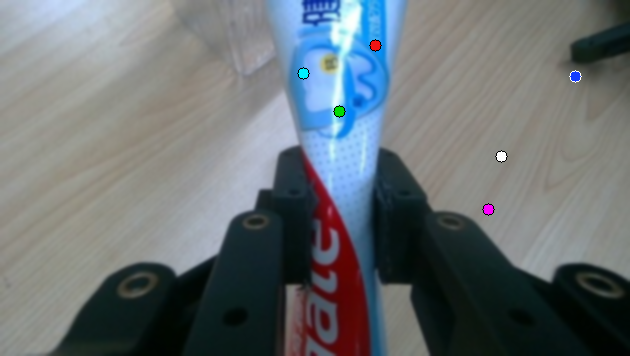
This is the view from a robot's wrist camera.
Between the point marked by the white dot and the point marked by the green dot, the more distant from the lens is the point marked by the white dot.
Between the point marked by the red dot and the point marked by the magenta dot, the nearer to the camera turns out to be the point marked by the red dot.
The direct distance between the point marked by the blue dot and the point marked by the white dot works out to 10.2 centimeters.
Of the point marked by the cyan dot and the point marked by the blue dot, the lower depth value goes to the point marked by the cyan dot.
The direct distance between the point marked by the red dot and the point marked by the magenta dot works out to 16.6 centimeters.
